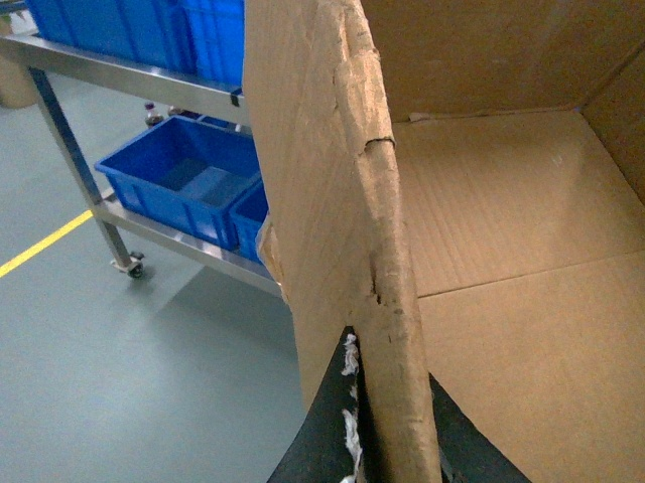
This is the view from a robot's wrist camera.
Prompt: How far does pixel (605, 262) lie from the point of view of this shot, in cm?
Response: Somewhere near 30.3 cm.

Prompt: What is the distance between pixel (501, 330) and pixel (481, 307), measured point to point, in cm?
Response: The distance is about 1.9 cm.

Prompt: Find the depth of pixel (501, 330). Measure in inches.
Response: The depth is 10.4 in.

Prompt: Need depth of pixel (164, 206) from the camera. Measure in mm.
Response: That's 1136 mm.

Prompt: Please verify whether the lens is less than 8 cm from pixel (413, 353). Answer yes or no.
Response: yes

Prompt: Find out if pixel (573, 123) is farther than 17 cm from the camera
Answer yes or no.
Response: yes

